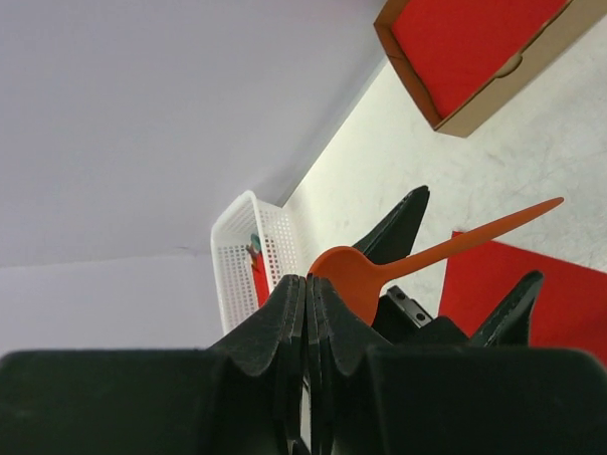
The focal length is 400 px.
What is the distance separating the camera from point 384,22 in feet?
1.828

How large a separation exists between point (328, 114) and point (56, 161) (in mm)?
454

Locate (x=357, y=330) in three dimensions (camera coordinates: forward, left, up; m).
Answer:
(0.089, -0.012, -0.023)

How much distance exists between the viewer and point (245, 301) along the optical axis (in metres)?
0.959

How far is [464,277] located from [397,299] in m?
0.269

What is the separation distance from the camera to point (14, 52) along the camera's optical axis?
1.483ft

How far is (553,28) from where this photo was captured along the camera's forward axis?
14.36 inches

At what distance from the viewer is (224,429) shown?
3.8 cm

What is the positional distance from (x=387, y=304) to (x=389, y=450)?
0.253 metres

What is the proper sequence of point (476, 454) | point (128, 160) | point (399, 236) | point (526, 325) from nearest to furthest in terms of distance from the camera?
point (476, 454) → point (526, 325) → point (399, 236) → point (128, 160)

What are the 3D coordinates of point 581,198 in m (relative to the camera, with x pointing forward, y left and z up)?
(0.390, -0.279, 0.029)

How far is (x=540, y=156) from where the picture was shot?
423mm

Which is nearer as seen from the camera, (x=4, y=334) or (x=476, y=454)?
(x=476, y=454)

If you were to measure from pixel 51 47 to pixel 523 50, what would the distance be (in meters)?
0.517

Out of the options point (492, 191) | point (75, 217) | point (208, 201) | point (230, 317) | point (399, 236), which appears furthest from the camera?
point (230, 317)

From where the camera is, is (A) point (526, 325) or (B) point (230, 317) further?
(B) point (230, 317)

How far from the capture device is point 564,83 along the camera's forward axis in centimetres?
40.3

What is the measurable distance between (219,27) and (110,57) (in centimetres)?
14.3

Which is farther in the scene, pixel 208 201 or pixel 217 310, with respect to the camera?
pixel 217 310

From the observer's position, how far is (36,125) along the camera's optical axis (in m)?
0.545

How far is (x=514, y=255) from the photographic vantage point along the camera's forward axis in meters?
0.448

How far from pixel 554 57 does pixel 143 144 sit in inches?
22.59

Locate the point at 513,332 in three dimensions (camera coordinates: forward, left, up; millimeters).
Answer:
(198, -107, -54)
